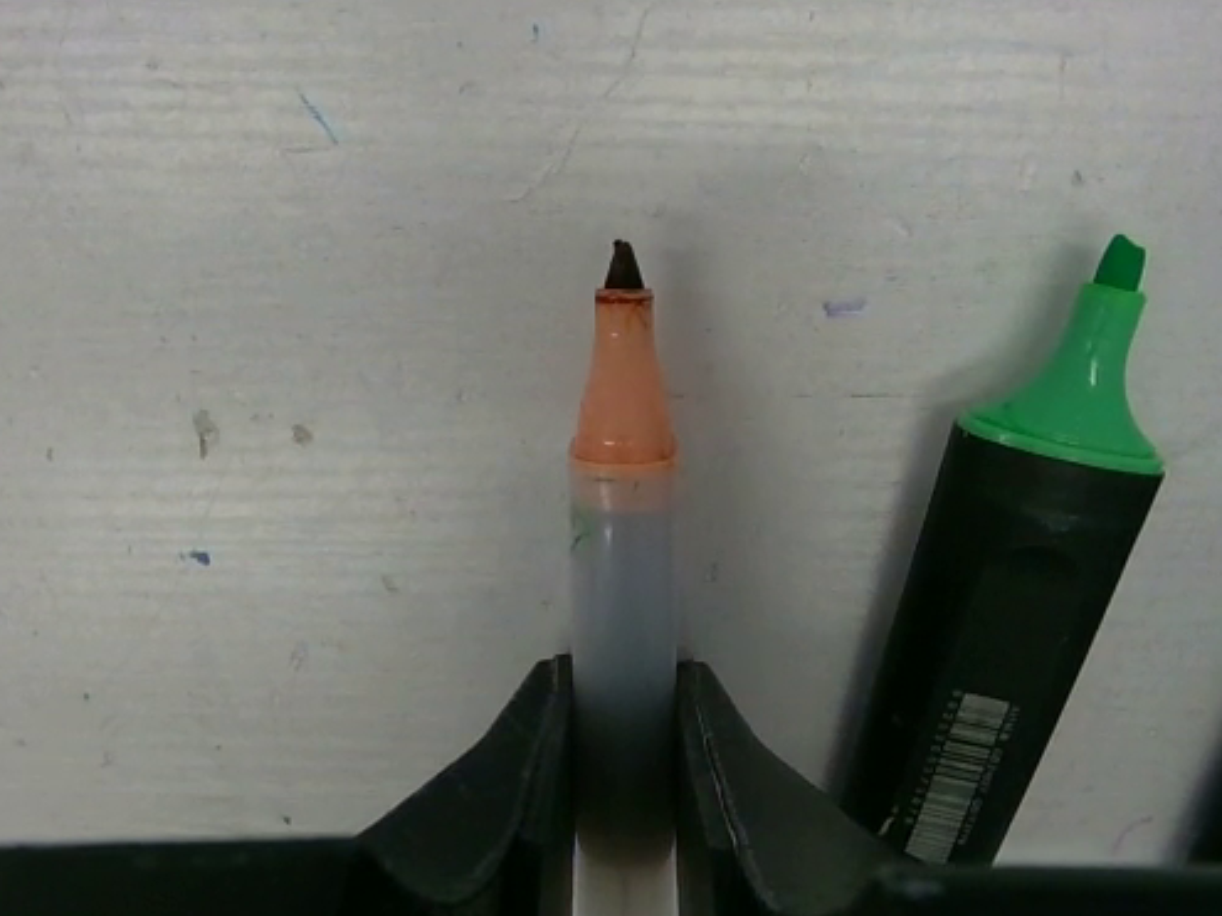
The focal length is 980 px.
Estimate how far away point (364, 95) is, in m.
0.129
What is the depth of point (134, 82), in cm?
13.0
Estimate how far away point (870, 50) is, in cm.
12.2
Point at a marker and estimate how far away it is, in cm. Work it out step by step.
Location: (1050, 477)
Edges: (929, 509), (1113, 588)
Size in the image = sqrt((1113 - 929)^2 + (588 - 509)^2) = 200 px
Physical size ≈ 2.6 cm
Distance from the camera = focal length * physical size / size in the image = 980 * 2.6 / 200 = 12.7 cm
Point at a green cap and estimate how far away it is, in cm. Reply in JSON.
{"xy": [1067, 416], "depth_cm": 12.1}
